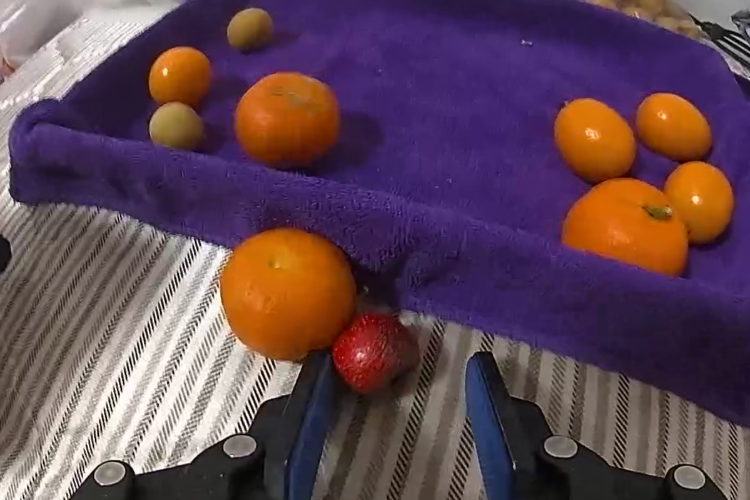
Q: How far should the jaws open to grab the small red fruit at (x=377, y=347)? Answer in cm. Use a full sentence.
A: To fit around the small red fruit at (x=377, y=347), the fingers should spread 2.2 cm.
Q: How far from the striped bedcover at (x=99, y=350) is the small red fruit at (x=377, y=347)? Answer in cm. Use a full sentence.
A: The Euclidean distance from the small red fruit at (x=377, y=347) to the striped bedcover at (x=99, y=350) measures 10.1 cm.
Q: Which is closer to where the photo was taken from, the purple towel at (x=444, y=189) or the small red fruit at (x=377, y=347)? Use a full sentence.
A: Of the purple towel at (x=444, y=189) and the small red fruit at (x=377, y=347), nearest the camera position is the small red fruit.
